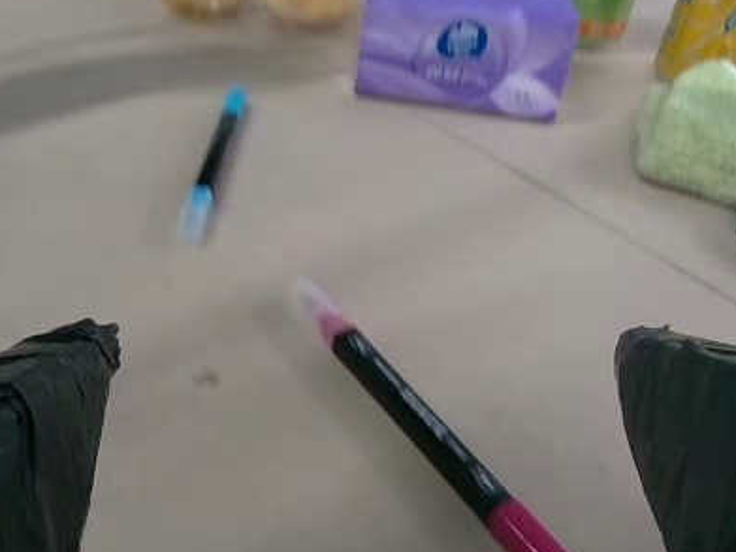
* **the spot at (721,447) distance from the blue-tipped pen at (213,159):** 28.7 cm.
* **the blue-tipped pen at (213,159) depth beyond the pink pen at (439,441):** 11.3 cm.
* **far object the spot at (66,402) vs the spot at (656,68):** The spot at (656,68).
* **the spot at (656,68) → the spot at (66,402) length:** 50.1 cm.
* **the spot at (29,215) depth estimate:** 30.2 cm.
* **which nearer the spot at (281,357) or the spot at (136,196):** The spot at (281,357).
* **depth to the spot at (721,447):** 8.1 cm.
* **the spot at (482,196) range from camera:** 35.9 cm.
